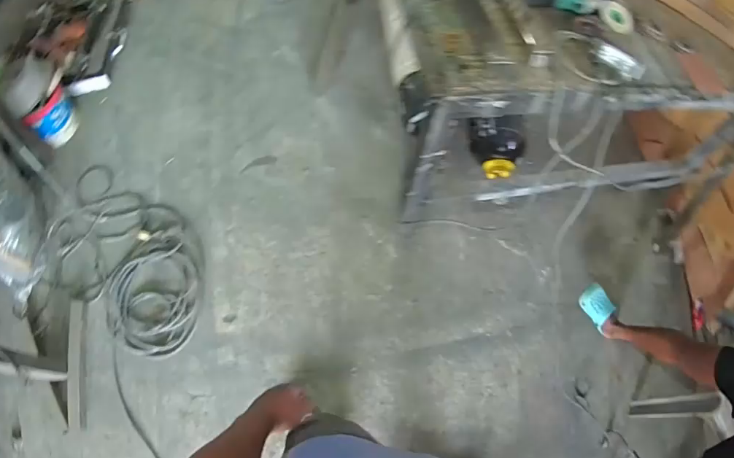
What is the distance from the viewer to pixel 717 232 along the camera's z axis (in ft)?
4.52

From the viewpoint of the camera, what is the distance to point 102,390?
1214 millimetres

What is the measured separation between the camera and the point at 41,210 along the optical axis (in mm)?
1346

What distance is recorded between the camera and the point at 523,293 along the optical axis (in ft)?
4.87

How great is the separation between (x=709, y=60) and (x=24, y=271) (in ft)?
7.66

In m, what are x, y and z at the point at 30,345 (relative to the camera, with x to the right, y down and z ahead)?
(-1.194, 0.411, 1.212)

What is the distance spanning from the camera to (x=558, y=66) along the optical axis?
0.86m

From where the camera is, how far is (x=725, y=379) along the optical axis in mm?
827

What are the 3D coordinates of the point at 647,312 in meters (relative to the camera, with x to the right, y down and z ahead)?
(1.050, 0.326, 1.439)

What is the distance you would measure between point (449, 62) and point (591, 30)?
1.401ft

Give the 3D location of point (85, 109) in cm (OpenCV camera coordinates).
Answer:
(-122.5, -49.7, 161.2)

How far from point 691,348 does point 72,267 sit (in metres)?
2.03

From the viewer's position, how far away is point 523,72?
0.85m

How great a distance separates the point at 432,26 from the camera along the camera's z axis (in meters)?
0.90

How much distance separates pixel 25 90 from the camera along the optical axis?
4.113 feet

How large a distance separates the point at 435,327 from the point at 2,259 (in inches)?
61.79

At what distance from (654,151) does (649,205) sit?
12.61 inches
